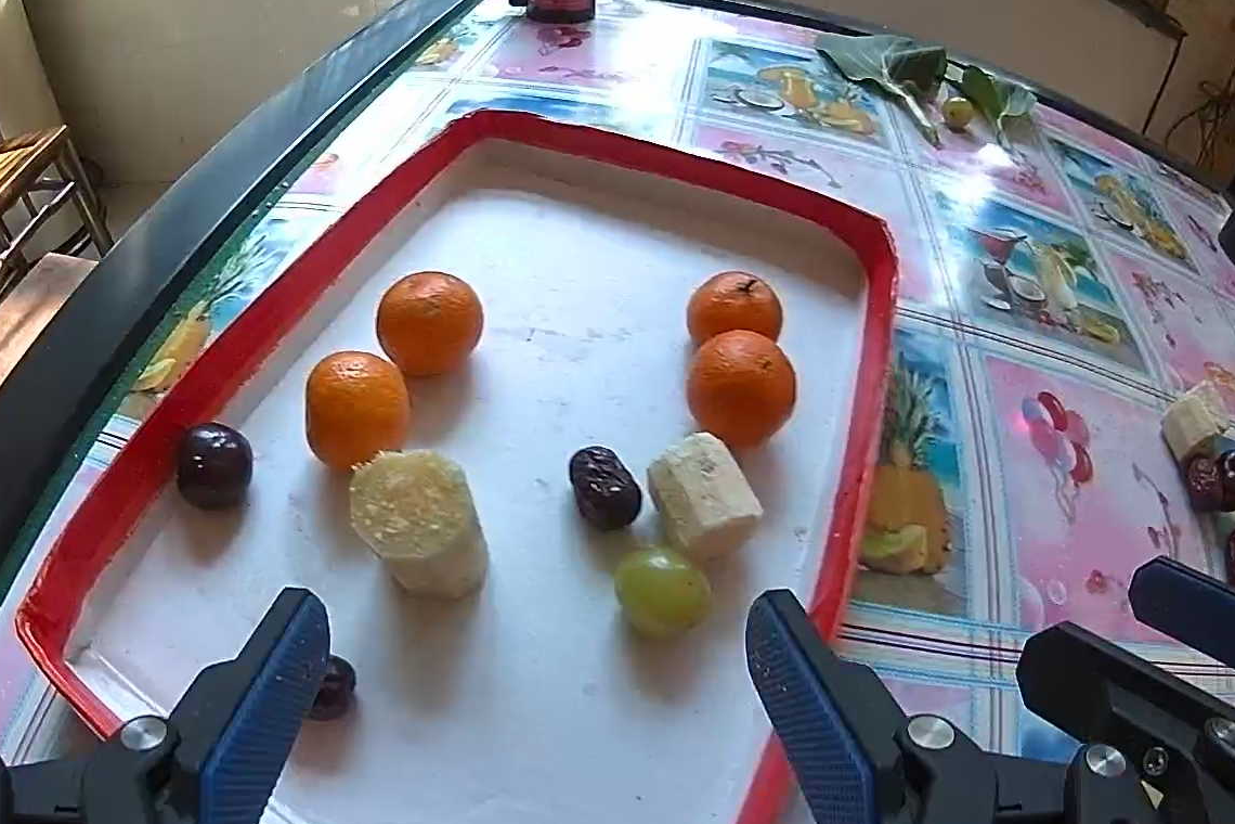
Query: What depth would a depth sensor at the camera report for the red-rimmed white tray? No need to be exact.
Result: 144 mm
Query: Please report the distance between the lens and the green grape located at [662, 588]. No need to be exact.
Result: 157 mm
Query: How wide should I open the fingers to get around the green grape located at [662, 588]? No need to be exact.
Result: 21 mm
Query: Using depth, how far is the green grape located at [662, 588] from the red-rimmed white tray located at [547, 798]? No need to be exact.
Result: 59 mm
